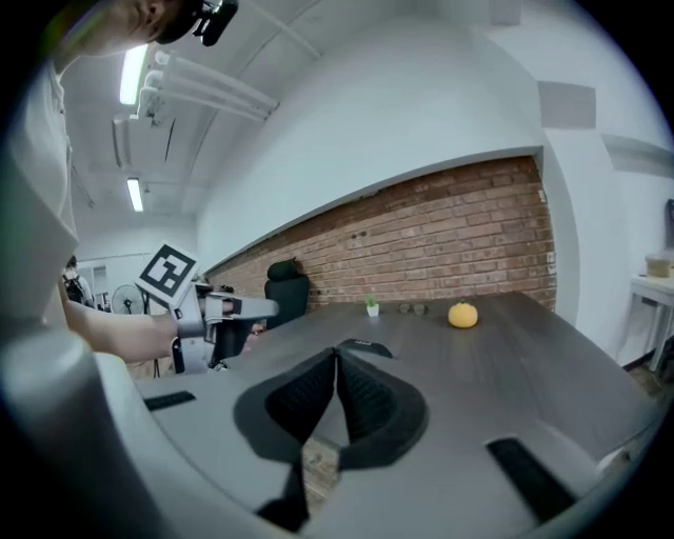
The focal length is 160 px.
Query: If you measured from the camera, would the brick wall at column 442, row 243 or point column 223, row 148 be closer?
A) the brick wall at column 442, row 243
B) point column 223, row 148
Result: A
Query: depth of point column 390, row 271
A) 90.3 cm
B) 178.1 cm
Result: A
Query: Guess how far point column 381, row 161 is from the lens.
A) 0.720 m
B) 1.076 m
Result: A
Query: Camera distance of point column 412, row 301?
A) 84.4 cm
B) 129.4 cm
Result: A
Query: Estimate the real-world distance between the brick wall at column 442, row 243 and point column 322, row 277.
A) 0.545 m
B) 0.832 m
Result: B
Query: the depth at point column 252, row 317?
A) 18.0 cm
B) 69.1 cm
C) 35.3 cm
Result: A
